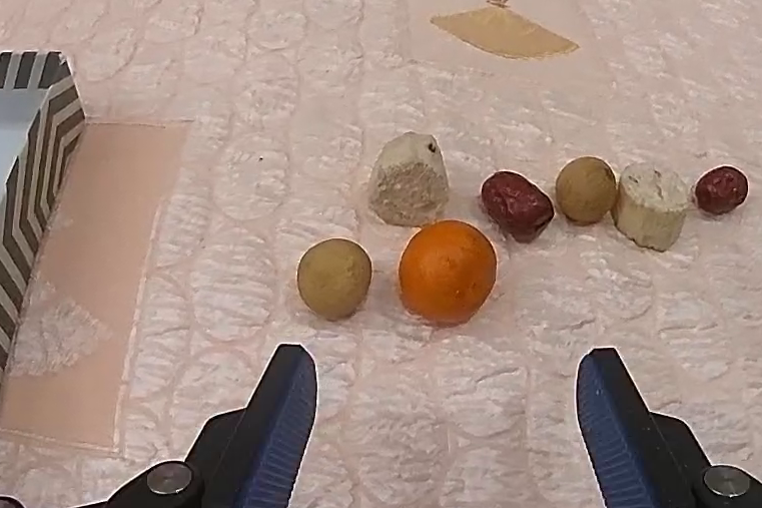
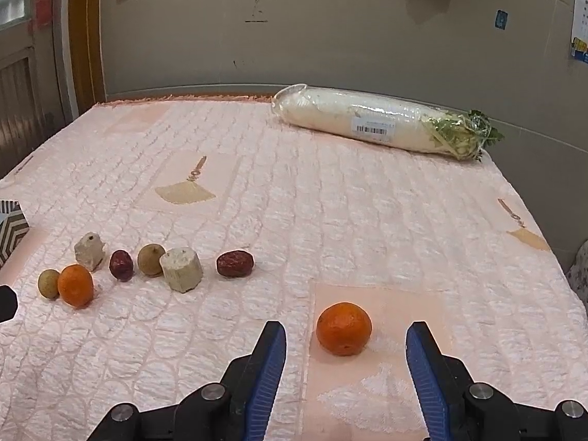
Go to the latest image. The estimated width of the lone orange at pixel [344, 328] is 3.4 cm.
